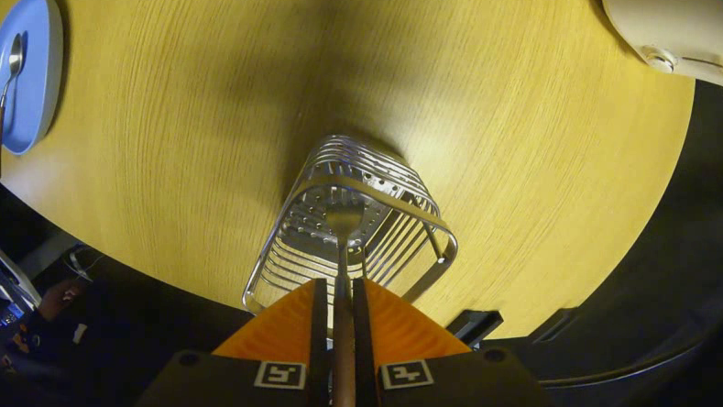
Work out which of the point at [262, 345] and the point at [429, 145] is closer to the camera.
point at [262, 345]

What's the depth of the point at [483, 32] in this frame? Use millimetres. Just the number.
157

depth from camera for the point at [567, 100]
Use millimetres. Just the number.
180

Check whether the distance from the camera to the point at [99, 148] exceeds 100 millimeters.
Yes

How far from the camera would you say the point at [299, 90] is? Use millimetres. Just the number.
181

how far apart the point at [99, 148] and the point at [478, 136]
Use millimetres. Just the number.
328

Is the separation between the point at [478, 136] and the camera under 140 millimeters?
No

